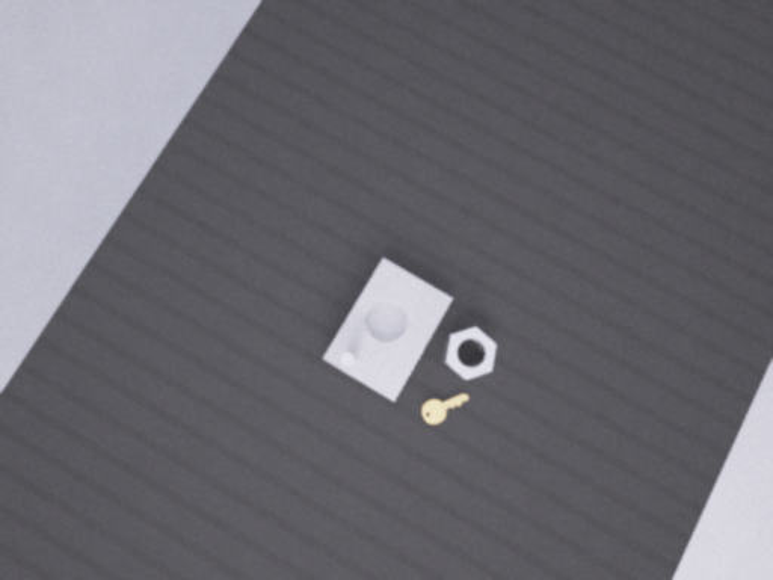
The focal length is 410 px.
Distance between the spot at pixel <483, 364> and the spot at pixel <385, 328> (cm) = 8.8
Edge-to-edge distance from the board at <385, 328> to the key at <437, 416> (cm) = 2.5
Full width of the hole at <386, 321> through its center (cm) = 3.5
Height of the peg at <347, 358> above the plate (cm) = 3.7
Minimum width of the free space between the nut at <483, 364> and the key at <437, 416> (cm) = 1.4
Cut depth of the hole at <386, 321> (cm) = 0.8
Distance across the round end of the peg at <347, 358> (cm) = 1.0
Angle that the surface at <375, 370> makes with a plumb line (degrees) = 90
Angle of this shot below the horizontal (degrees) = 83
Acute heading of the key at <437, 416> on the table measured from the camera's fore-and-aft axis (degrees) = 64
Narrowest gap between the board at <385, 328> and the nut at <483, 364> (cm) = 1.3
